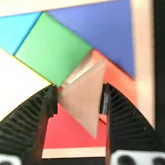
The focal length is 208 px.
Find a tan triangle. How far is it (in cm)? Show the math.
Position in the image: (83, 105)
Endpoints: (59, 93), (100, 98)
Size in the image = √((100 − 59)² + (98 − 93)²) = 41 px
Actual size ≈ 2.6 cm
Distance = focal length × actual size ÷ size in the image = 208 × 2.6 ÷ 41 = 13.2 cm
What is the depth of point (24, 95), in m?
0.157
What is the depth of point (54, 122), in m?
0.164
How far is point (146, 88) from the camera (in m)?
0.145
